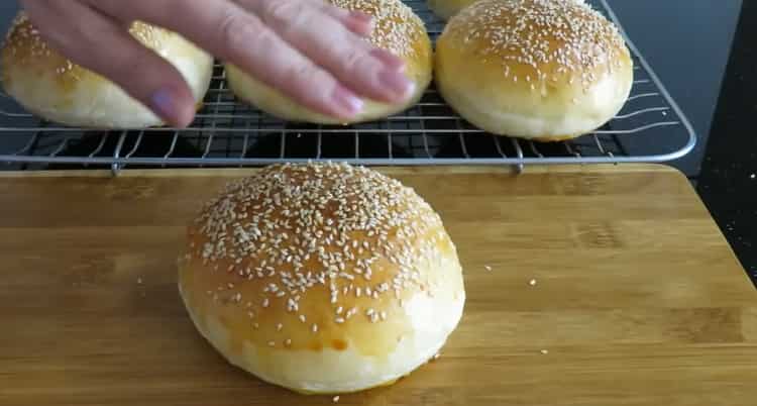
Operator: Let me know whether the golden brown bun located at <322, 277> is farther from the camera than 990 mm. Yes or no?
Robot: No
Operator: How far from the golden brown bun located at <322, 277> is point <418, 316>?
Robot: Roughly 39 mm in a straight line.
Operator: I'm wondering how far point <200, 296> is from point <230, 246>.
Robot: They're about 22 mm apart.
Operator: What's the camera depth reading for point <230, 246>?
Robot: I'd say 467 mm.
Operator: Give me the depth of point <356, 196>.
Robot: Depth: 486 mm.
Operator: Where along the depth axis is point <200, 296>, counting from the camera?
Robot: The depth is 462 mm.
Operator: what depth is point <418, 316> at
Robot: Maybe 452 mm.
